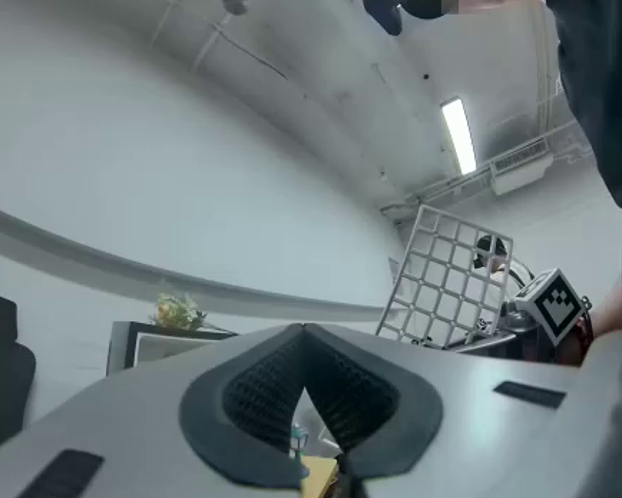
**Question:** What is the distance between the camera and the spot at [228, 63] in feet? Digits only.
**Answer:** 4.4

**Question:** which is nearer, the spot at [255, 319] or the spot at [121, 249]
**Answer:** spot at [121, 249]

**Question:** Estimate depth: the spot at [396, 125]. (in feet) Digits only.
**Answer:** 6.9

**Question:** What's the distance to the spot at [176, 112] from the camera position in feet? Digits only.
**Answer:** 3.7

**Question:** Which is at a greater distance from the camera, the spot at [125, 207] or the spot at [351, 69]?
**Answer:** spot at [351, 69]

